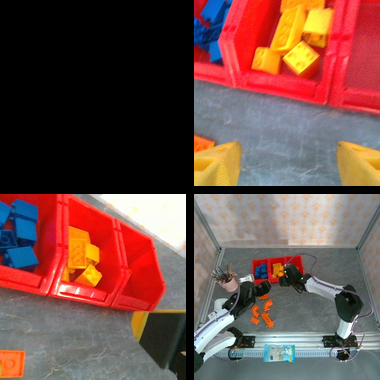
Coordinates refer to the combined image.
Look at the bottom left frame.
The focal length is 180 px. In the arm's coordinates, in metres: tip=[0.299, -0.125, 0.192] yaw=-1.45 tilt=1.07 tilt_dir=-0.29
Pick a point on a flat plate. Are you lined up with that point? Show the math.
Flat plate: at (4, 362)
Spot straight below the gripper: (6, 377)
Offset right in the picture ≈ -0.005 m
Offset up in the picture ≈ 0.017 m
Picture right, in the arm's axes = (cos(yaw), sin(yaw)) = (cos(-1.45), sin(-1.45)) = (0.121, -0.993)
Picture up, in the arm's axes = (-sin(yaw), cos(yaw)) = (0.993, 0.121)
Move = offset right × picture right + offset up × picture up = -0.005 × (0.121, -0.993) + 0.017 × (0.993, 0.121) = (0.016, 0.007) m
Target = tip + move = (0.299, -0.125) + (0.016, 0.007) = (0.315, -0.118) m
Length of the move = √(0.016² + 0.007²) = 0.017 m
Lined up (within 0.02 m)? 0.017 < 0.02, so yes
